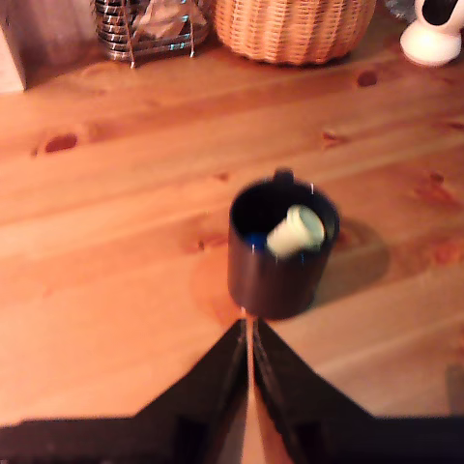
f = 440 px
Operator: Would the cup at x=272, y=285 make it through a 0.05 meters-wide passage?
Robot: no
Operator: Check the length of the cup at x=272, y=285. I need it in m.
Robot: 0.115 meters
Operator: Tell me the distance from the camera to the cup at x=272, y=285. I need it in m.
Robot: 0.328 meters
